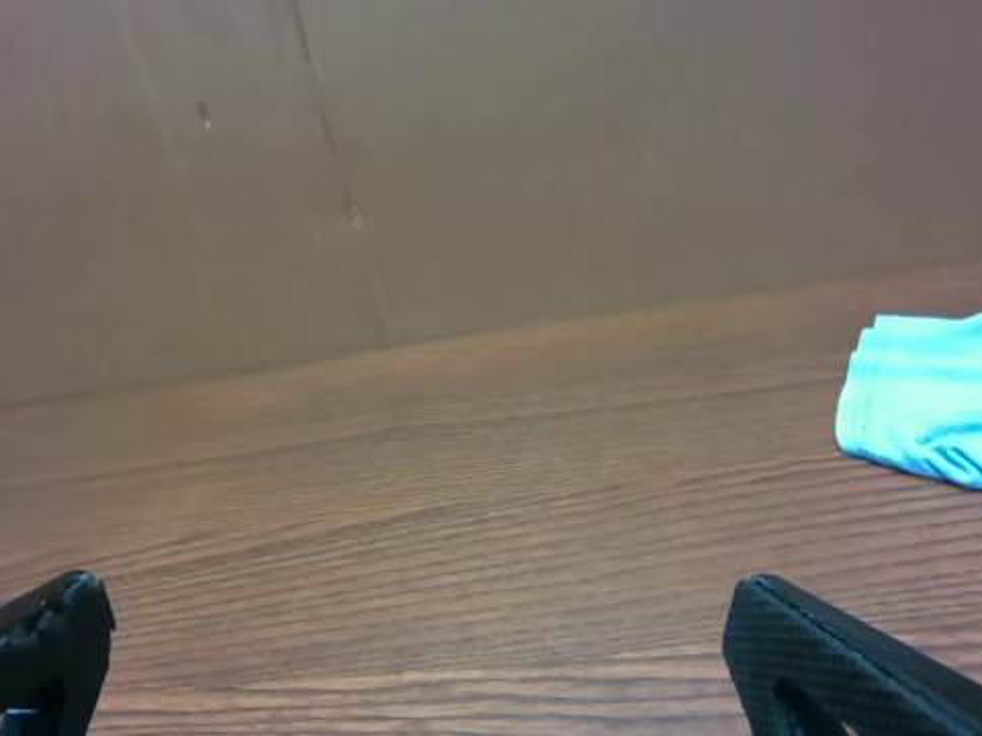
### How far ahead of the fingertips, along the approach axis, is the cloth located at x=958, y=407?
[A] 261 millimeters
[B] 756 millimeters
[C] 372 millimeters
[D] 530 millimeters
[A]

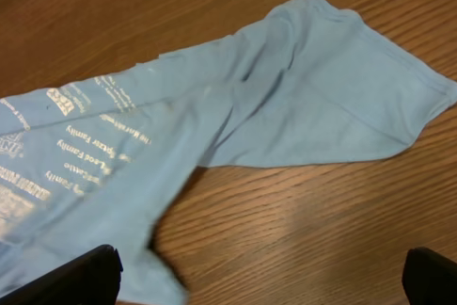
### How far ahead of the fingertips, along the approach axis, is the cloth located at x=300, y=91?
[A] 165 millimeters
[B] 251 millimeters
[B]

